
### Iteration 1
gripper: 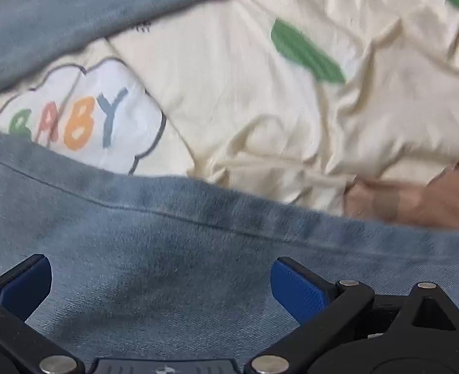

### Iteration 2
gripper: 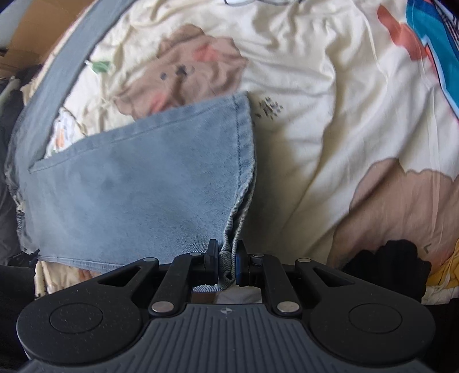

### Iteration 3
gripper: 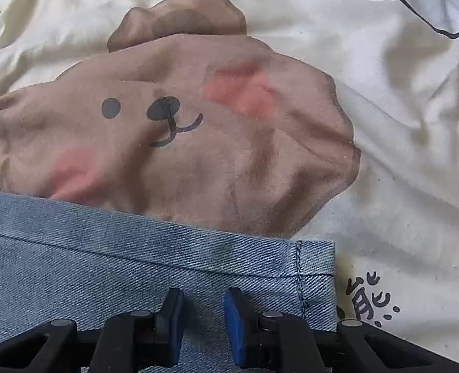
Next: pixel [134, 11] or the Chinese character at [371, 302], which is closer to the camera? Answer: Of the Chinese character at [371, 302] and pixel [134, 11], the one nearer the lens is the Chinese character at [371, 302].
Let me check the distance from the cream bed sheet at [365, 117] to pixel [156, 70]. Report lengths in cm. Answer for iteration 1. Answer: A straight line from the cream bed sheet at [365, 117] to pixel [156, 70] would be 17.5 centimetres long.
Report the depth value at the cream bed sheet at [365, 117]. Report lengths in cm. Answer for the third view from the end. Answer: The cream bed sheet at [365, 117] has a depth from the camera of 25.7 centimetres.
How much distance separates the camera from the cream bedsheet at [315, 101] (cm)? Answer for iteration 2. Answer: In camera coordinates, the cream bedsheet at [315, 101] has a depth of 19.3 centimetres.
